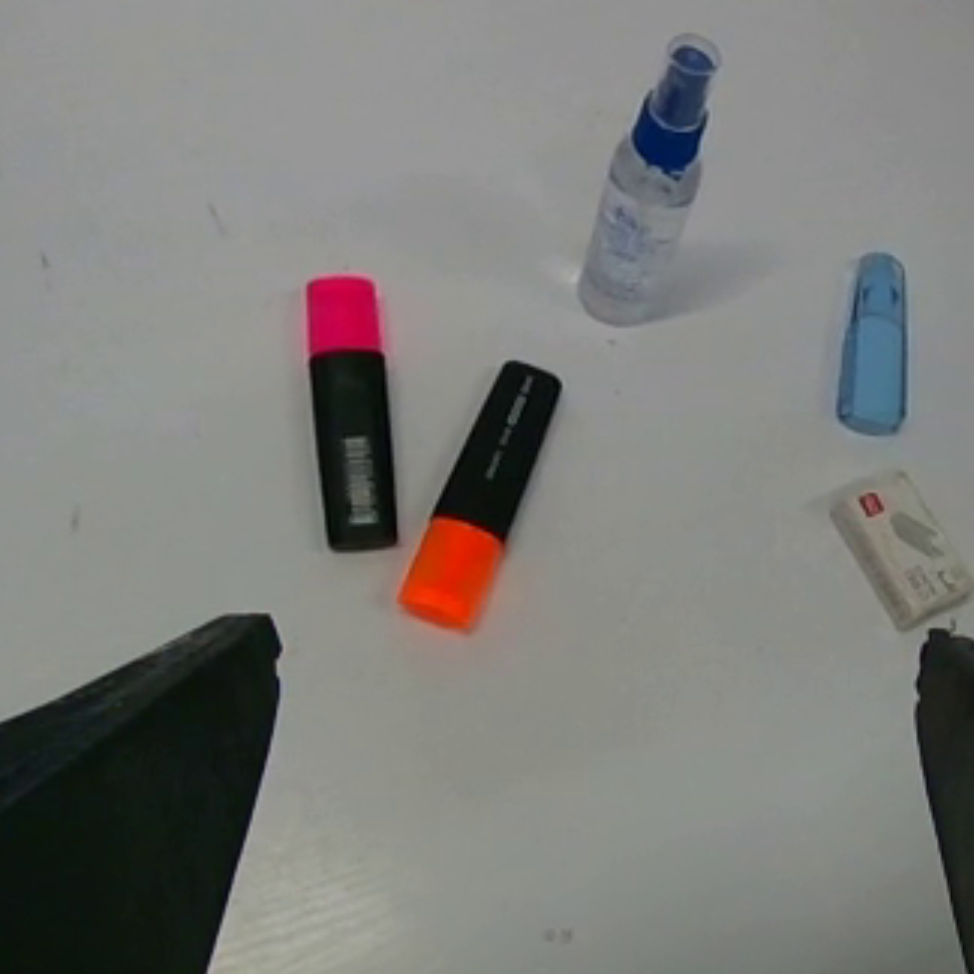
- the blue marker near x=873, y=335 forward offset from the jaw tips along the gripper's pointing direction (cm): 28.1
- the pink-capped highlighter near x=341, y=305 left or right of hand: left
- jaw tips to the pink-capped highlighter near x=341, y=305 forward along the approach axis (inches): 9.8
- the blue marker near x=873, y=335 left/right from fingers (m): right 0.099
